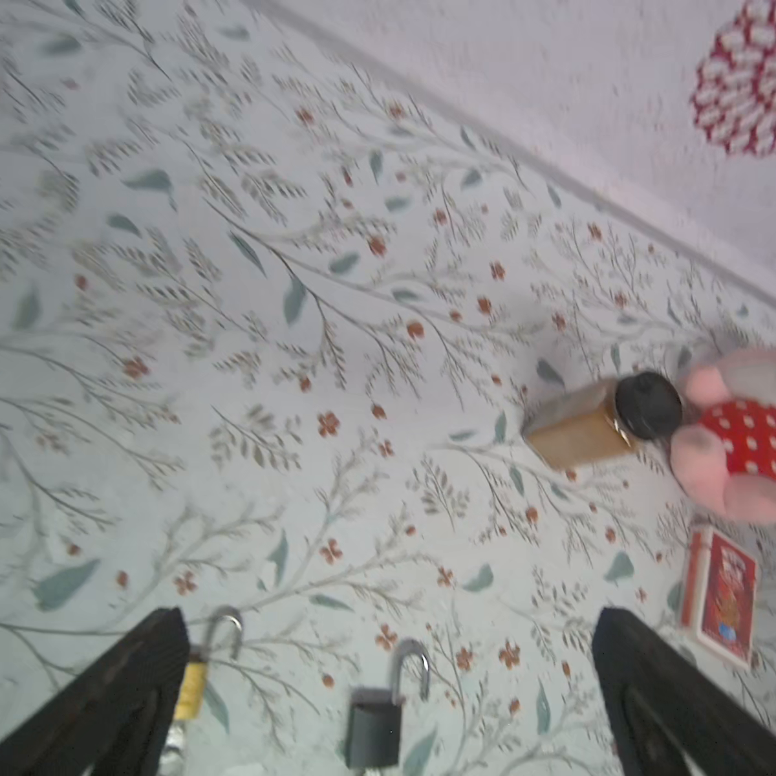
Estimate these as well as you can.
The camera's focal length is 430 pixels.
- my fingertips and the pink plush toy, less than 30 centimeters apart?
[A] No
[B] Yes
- A
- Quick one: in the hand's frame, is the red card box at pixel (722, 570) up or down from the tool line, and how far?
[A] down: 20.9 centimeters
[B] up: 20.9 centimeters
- A
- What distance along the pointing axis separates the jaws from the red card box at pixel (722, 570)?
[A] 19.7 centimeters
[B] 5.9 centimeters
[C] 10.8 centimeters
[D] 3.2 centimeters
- A
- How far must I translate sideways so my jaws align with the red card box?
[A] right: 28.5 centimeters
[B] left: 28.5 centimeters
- A
